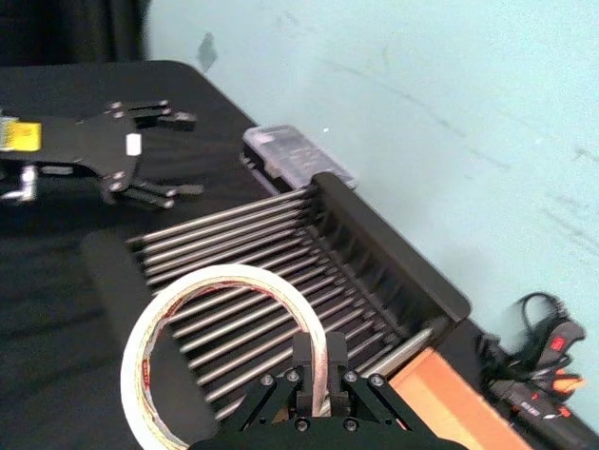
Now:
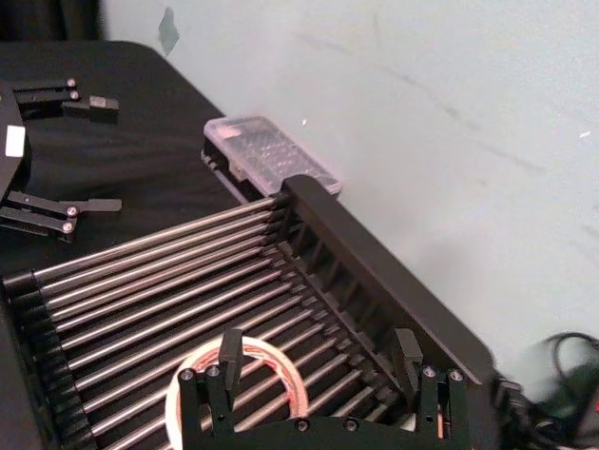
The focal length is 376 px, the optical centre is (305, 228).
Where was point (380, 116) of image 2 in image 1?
[389, 126]
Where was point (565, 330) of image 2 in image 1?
[531, 292]
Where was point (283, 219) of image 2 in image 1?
[311, 207]
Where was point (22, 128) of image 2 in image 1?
[139, 135]
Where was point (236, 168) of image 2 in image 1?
[271, 168]
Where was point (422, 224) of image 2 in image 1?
[422, 212]
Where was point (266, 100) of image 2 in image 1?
[294, 111]
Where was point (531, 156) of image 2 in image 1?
[502, 157]
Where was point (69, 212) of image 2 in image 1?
[168, 194]
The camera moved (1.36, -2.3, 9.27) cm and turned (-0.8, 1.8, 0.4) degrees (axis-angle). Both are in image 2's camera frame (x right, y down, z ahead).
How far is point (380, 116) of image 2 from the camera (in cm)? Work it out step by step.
Match in image 1: (389, 126)
Lens distortion: small
Corrected for the turn = (389, 126) rotated by (0.8, -1.8, -0.4) degrees = (376, 120)
Disparity in x = 376 − 380 = -4 px, too small to triangulate
Depth by eye ≈ 35.9 cm
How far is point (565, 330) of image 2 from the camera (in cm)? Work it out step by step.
Match in image 1: (531, 292)
Lens distortion: small
Corrected for the turn = (531, 292) rotated by (0.8, -1.8, -0.4) degrees = (515, 284)
Disparity in x = 515 − 565 = -50 px
Pixels from centre = 515 − 305 = 210 px
Depth = (focal length × move right − pixels from centre × move ahead) ÷ disparity = (376 × 1.36 − 210 × 9.27) ÷ (-50) = (511.36 − 1946.7) ÷ (-50) = -1435.34 ÷ (-50) = 28.7 cm
